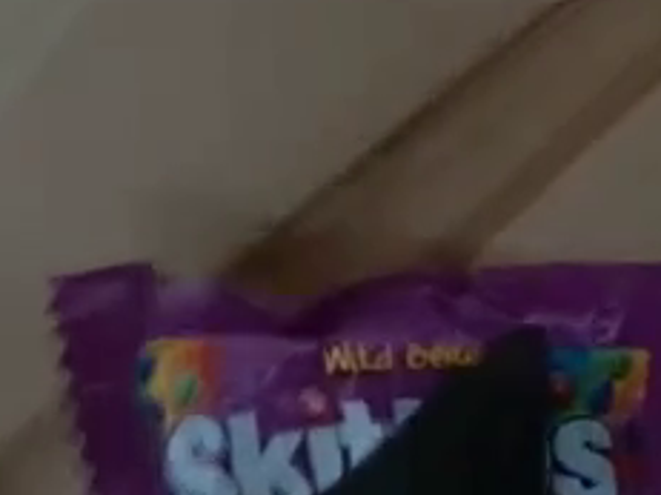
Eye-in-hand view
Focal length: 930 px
Q1. What distance is there between the spot at column 364, row 473 and the spot at column 50, row 459 in centimeters? Number only.
A1. 8.9

Q2. Could you estimate how far the spot at column 364, row 473 is from the camera in centimeters? Number only.
A2. 7.2

Q3. Which is closer: the spot at column 224, row 121, the spot at column 50, row 459?
A3. spot at column 224, row 121

Q4. Compare the depth of the spot at column 404, row 433 and the spot at column 216, row 296. Which is farther?
A4. spot at column 216, row 296

Q5. How far into the scene is the spot at column 364, row 447, counting from the camera in centimeters? Number only.
A5. 10.8

